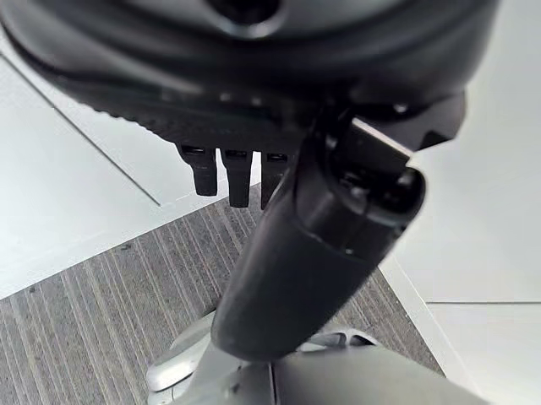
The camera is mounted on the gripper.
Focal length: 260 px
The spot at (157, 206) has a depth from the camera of 56.2 cm.
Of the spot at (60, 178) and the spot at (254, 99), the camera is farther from the spot at (60, 178).
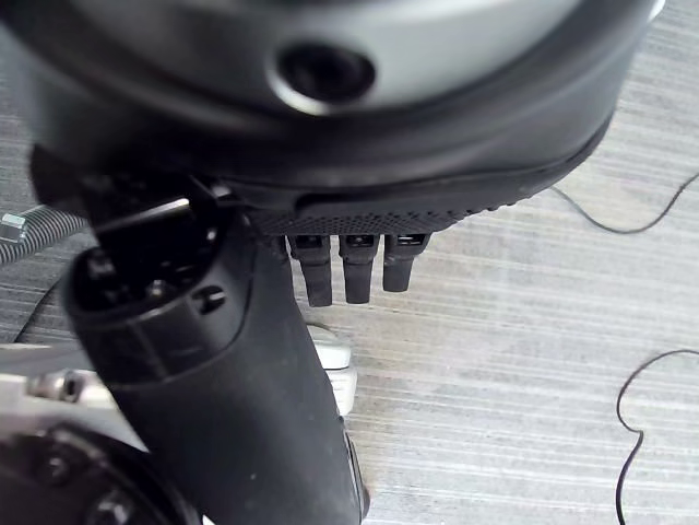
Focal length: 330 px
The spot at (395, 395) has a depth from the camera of 69.2 cm.
